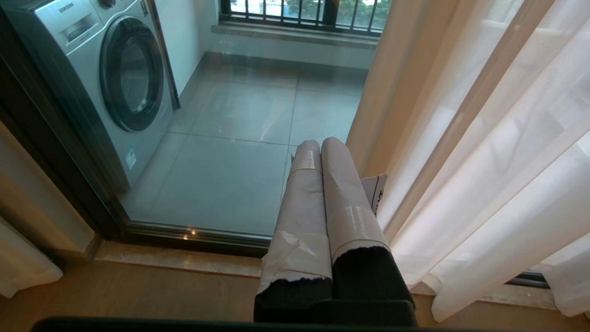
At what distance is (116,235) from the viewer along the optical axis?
1217mm

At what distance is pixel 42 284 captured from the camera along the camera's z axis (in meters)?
1.12

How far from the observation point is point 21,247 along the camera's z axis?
101.0 cm

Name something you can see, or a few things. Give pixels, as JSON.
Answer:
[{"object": "washing machine", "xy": [110, 78]}, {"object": "curtains", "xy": [484, 152]}]

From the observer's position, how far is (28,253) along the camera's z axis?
103.7 cm

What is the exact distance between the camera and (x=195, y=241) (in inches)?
48.53
